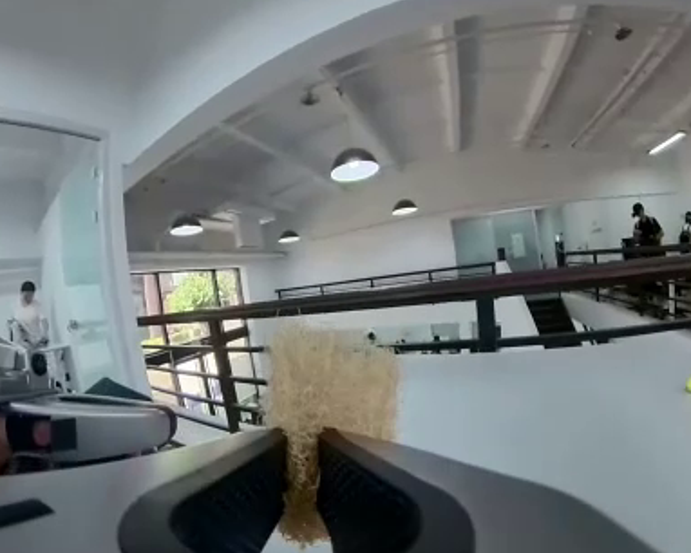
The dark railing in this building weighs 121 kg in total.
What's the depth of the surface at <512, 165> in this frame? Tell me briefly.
552 cm or so.
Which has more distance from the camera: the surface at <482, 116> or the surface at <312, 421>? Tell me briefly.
The surface at <482, 116> is farther.
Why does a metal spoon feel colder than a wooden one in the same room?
Metal conducts heat away from your hand faster than wood does.
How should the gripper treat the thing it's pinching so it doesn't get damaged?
Squeeze it gently but steadily, since its loose fibres could be crushed or pulled apart.
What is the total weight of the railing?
121 kg
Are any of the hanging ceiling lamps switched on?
Yes, they're lit.
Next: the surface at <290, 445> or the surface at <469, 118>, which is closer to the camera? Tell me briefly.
The surface at <290, 445> is in front.
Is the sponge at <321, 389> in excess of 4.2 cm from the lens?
yep
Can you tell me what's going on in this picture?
A gripper holds a tan, fibrous, sponge-like pad in a bright white building with dark railings, hanging lamps and a few people in the background.
